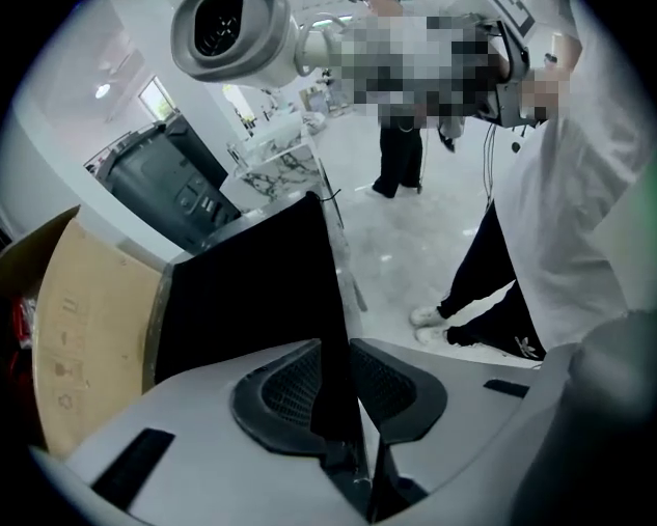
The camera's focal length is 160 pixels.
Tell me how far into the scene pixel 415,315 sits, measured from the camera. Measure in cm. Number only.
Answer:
87
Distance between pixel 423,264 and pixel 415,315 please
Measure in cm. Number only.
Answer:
38
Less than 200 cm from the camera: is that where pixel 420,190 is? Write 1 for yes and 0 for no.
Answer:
1
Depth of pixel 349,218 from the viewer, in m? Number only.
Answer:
1.39
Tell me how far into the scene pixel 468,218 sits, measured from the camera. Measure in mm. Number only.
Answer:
1055
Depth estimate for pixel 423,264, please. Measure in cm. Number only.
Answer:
102
